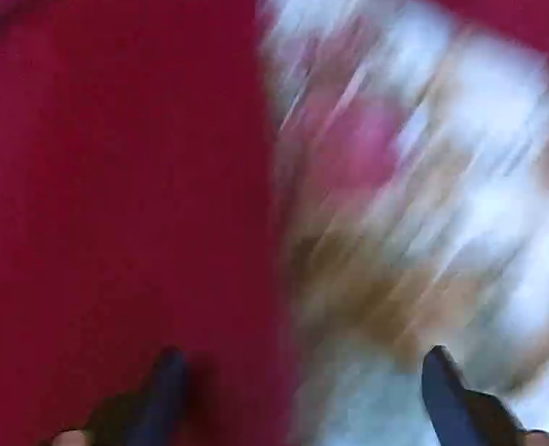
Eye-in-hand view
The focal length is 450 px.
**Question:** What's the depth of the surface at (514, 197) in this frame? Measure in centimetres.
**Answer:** 15.9 centimetres

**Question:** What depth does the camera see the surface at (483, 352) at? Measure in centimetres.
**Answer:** 13.1 centimetres

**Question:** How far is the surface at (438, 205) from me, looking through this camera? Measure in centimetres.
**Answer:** 16.2 centimetres

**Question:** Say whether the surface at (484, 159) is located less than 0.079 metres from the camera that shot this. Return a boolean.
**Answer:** false

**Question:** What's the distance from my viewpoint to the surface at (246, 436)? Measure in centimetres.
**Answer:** 12.8 centimetres

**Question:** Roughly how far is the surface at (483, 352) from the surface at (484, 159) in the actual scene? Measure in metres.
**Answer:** 0.082 metres

